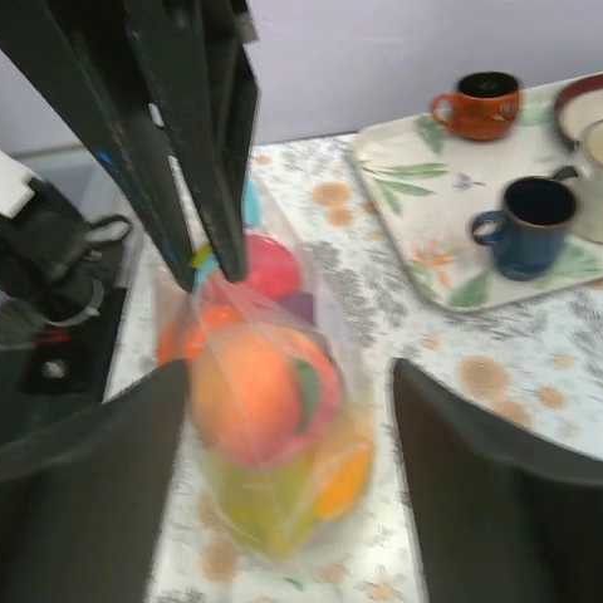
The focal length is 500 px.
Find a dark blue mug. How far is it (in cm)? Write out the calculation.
Location: (514, 250)
Edge pixels: (502, 196), (557, 255)
Size in pixels = sqrt((557 - 502)**2 + (255 - 196)**2) = 81 px
Real size ~ 7.0 cm
Depth = focal length * real size / size in pixels = 500 * 7.0 / 81 = 43.2 cm
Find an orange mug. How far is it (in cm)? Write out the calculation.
Location: (486, 101)
Edge pixels: (430, 106), (519, 106)
Size in pixels = 519 - 430 = 89 px
Real size ~ 9.9 cm
Depth = focal length * real size / size in pixels = 500 * 9.9 / 89 = 55.6 cm
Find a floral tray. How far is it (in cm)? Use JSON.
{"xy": [427, 179], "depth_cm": 57.3}
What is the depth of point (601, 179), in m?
0.427
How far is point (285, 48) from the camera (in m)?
0.634
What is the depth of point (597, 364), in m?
0.411
